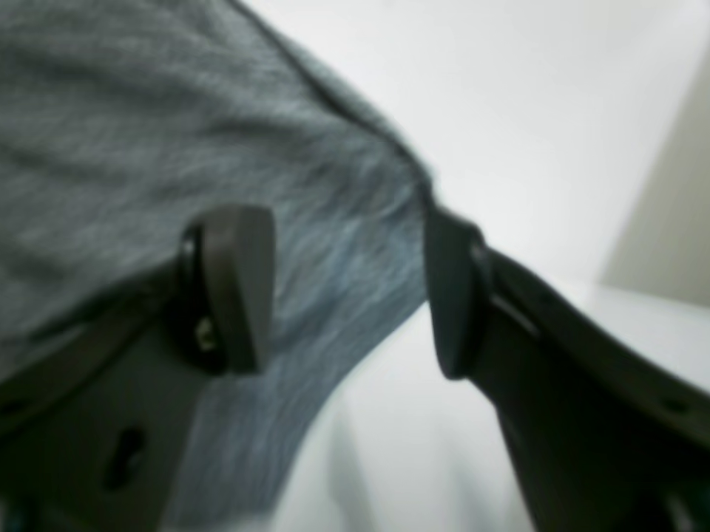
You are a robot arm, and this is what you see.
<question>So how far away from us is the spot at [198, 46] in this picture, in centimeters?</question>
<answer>~20.1 centimeters</answer>
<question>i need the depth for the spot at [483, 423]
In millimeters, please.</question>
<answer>~223 millimeters</answer>
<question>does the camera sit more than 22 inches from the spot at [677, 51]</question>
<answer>no</answer>
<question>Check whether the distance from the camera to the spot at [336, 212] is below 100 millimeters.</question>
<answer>no</answer>
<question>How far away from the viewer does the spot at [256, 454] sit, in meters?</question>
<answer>~0.197 meters</answer>
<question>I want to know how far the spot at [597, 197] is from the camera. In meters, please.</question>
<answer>~0.259 meters</answer>
